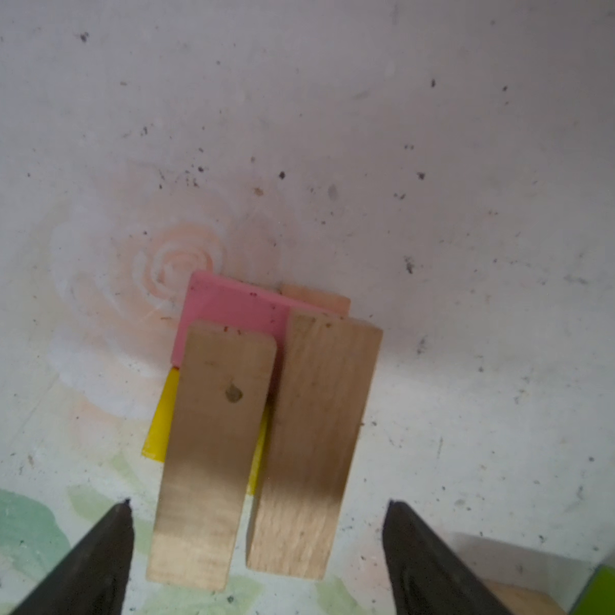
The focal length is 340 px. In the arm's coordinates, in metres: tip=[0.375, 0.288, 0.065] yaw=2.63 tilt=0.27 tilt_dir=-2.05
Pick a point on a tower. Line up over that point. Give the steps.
Tower: pixel (308, 426)
Going straight down, the gripper lands at: (255, 501)
Gap right in the picture ≈ 0.015 m
Gap up in the picture ≈ 0.022 m
Picture right, in the arm's axes = (cos(yaw), sin(yaw)) = (cos(2.63), sin(2.63)) = (-0.872, 0.490)
Picture up, in the arm's axes = (-sin(yaw), cos(yaw)) = (-0.490, -0.872)
Move = gap right × picture right + gap up × picture up = 0.015 × (-0.872, 0.490) + 0.022 × (-0.490, -0.872) = (-0.024, -0.012) m
Target = tip + move = (0.375, 0.288) + (-0.024, -0.012) = (0.351, 0.276) m
Distance to move = √((-0.024)² + (-0.012)²) = 0.027 m
Lined up already (within 0.02 m)? 0.027 ≥ 0.02, so no
